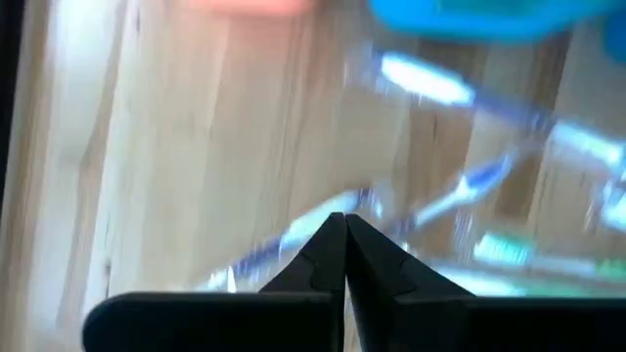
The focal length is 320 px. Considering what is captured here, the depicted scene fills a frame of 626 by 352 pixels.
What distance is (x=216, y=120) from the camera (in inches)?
9.17

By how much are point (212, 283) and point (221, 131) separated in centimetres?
11.3

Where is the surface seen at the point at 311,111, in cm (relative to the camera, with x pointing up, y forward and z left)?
(4.6, 22.0, 0.2)

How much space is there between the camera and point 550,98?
19.1cm

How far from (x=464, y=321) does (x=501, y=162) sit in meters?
0.191

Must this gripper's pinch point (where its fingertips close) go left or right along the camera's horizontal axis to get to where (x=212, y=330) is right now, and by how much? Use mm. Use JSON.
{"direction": "left", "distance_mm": 21}

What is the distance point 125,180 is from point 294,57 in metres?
0.163

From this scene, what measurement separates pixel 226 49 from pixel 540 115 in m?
0.214

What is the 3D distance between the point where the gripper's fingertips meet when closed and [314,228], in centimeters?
11.3

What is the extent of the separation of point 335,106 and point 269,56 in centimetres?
6.0

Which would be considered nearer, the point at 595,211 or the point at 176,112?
the point at 595,211

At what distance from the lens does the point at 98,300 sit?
25.6cm

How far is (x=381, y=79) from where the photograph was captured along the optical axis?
0.210m

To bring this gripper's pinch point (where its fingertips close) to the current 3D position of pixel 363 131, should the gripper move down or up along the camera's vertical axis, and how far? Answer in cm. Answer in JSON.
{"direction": "up", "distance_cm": 5.1}

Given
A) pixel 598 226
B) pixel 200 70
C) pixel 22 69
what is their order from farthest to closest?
pixel 22 69
pixel 200 70
pixel 598 226

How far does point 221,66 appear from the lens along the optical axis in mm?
231

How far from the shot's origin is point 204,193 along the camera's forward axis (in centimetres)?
23.6

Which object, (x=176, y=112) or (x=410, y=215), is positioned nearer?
(x=410, y=215)

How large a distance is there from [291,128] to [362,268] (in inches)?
6.20

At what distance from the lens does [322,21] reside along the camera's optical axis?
8.51 inches

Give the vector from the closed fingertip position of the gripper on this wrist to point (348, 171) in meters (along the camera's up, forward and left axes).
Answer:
(0.024, 0.106, -0.013)

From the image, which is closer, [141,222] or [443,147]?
[443,147]

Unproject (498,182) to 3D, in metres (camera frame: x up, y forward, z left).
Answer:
(-0.002, 0.197, -0.115)

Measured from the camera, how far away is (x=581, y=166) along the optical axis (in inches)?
7.42

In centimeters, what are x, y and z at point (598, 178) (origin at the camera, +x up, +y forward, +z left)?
(0.0, 18.6, -16.9)

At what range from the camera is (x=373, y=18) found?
0.210 meters

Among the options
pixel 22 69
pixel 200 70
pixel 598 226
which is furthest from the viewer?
pixel 22 69
